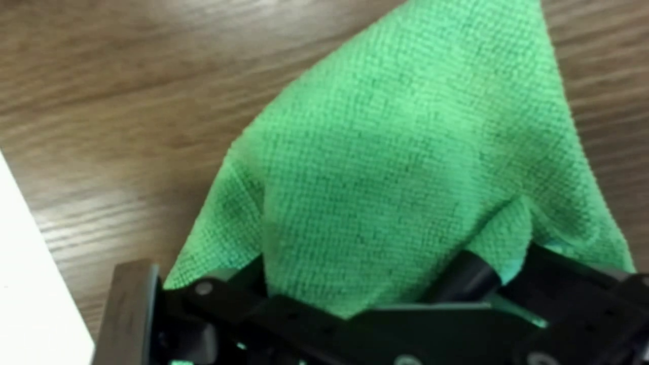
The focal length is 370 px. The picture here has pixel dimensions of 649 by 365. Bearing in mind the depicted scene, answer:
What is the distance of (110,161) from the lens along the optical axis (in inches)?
6.81

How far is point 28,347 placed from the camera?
0.188 metres

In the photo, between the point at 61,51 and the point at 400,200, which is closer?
the point at 400,200

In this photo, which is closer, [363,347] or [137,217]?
[363,347]

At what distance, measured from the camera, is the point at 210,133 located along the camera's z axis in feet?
0.552

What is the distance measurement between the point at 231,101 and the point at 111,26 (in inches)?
2.29

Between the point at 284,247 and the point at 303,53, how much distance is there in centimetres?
8.1

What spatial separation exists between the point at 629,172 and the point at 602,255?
0.187 feet

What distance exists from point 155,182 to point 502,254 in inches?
5.93

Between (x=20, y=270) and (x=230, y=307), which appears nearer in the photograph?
(x=230, y=307)

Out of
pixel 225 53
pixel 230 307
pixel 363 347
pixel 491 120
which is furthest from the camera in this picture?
pixel 225 53

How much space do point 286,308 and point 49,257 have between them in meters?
0.151

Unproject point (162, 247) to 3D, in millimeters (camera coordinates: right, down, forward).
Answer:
(-81, 31, 183)

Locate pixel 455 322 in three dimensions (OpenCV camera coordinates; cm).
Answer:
(3.1, 3.4, 9.1)

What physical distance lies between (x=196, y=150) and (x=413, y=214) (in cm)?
10.1

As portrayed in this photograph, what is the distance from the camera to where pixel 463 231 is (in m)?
0.138

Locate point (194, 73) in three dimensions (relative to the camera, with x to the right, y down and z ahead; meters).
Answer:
(-0.057, -0.048, 0.162)

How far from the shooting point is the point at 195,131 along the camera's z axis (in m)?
0.168

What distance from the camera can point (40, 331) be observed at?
18.6cm

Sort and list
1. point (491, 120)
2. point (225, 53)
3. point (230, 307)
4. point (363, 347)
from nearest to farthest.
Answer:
1. point (363, 347)
2. point (230, 307)
3. point (491, 120)
4. point (225, 53)

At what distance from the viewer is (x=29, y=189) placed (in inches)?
6.82

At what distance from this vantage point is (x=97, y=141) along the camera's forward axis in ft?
0.560

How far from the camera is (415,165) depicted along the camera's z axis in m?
0.135
